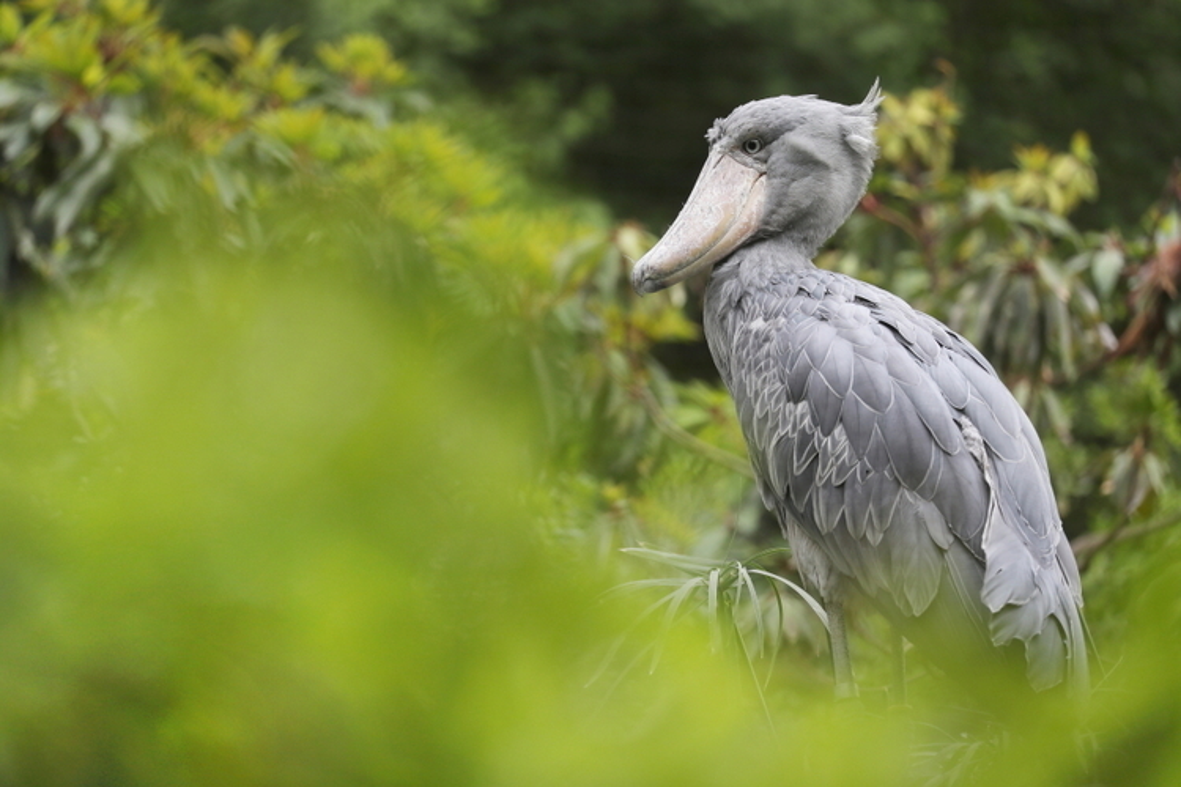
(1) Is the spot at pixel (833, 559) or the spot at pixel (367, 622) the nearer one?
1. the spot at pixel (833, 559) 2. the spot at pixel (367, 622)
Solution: 2
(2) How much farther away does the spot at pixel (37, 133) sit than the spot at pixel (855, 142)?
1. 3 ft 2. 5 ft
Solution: 1
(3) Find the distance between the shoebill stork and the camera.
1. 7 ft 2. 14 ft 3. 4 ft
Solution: 1
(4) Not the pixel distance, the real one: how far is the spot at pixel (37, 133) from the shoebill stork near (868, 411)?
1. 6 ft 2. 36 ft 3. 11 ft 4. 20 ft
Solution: 1
